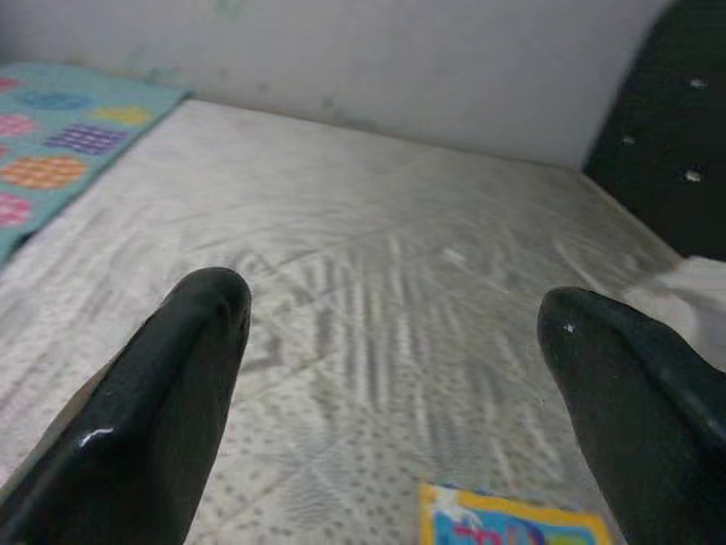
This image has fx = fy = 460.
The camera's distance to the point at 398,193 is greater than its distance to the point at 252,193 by 155 mm.
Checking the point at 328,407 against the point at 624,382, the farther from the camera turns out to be the point at 328,407.
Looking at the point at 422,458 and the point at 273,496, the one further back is the point at 422,458.
